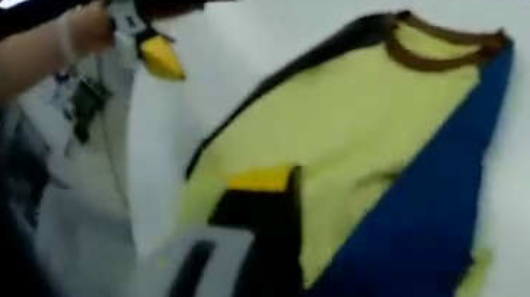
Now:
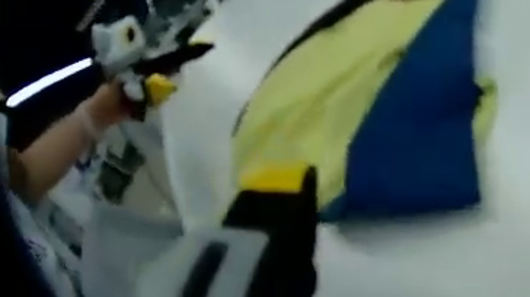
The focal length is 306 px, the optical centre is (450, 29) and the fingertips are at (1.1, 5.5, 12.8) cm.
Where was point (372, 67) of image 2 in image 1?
[351, 172]
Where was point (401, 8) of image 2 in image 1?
[400, 77]
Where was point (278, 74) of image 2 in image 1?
[244, 124]
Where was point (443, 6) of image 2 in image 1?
[456, 111]
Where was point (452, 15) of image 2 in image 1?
[464, 133]
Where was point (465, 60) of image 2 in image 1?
[470, 202]
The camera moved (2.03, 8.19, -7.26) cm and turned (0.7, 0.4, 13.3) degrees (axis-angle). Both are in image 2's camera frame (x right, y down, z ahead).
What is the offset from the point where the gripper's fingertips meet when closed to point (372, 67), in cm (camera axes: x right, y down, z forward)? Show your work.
In image 1: (351, 172)
Lens distortion: too large to triangulate
Depth ≈ 27.1 cm
Right of the camera ≈ -7.1 cm
Down from the camera ≈ 3.5 cm
From the fingertips = (right, down, depth) − fingertips = (-7.1, 3.5, 27.1) − (1.1, 5.5, 12.8) = (-8.2, -2.0, 14.3) cm
Between the fingers? no
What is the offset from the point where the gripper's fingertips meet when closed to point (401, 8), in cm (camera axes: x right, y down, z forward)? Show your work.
In image 1: (400, 77)
Lens distortion: small
Corrected for the turn = (400, 77) rotated by (-0.7, -0.4, -13.3) degrees = (411, 91)
Shift in y = 91 − 8 = 83 px
Pixels from centre = 91 − 29 = 62 px
Depth = (focal length × move down − pixels from centre × move ahead) / shift = (306 × 8.19 − 62 × (-7.26)) / 83 = (2506.14 − (-450.12)) / 83 = 2956.26 / 83 = 35.6 cm
Right of the camera = (x − centre x) × depth / focal length = (401 − 450) × 35.6 / 306 = -5.7 cm
Down from the camera = (y − centre y) × depth / focal length = (8 − 29) × 35.6 / 306 = -2.4 cm
From the fingertips = (right, down, depth) − fingertips = (-5.7, -2.4, 35.6) − (1.1, 5.5, 12.8) = (-6.8, -7.9, 22.8) cm
Between the fingers? no
